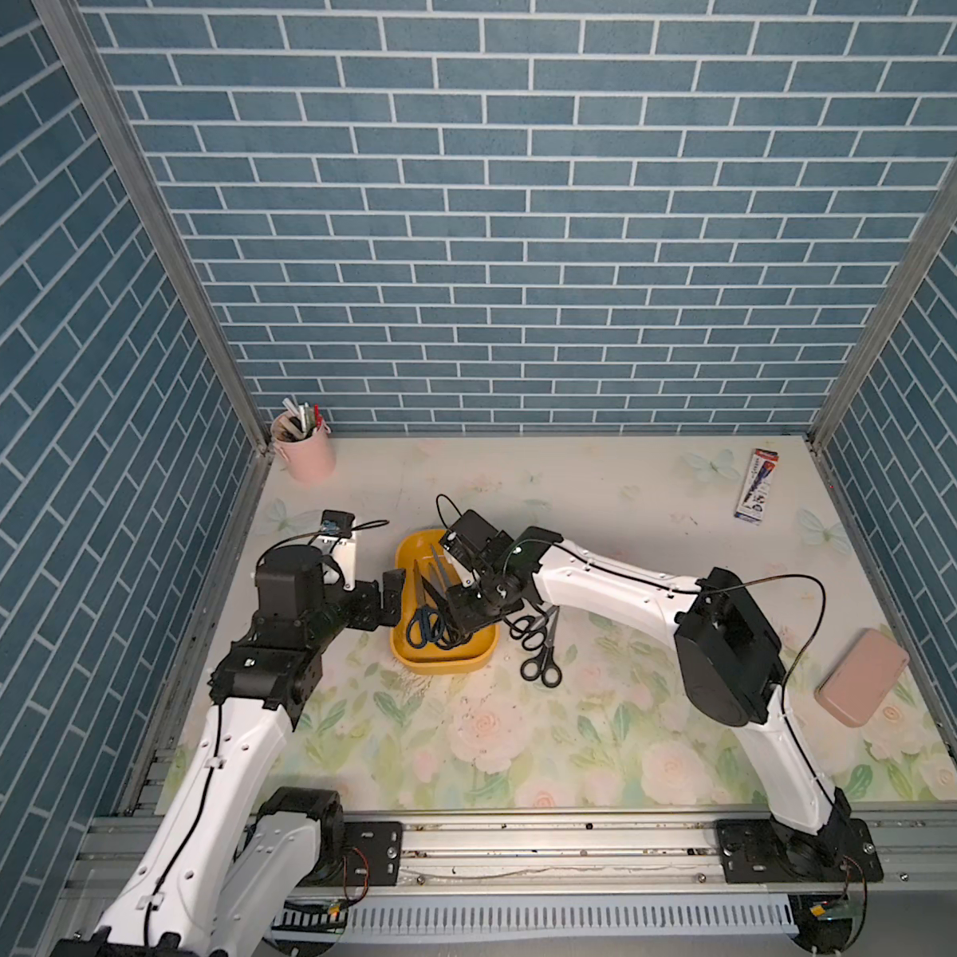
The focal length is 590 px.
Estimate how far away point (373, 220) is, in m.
0.92
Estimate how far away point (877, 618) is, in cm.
98.7
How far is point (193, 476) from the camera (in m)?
1.02
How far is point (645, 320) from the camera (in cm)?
106.1
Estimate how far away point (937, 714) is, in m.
0.92
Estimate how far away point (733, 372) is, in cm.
114.8
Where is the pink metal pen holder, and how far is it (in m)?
(311, 459), 1.098 m
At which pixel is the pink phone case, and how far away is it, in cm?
(860, 681), 90.0 cm
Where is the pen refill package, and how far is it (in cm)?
(753, 500), 111.8 cm
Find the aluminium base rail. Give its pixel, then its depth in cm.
(457, 860), 76.0 cm
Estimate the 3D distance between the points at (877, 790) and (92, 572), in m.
1.11
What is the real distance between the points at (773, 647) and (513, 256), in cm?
70.9
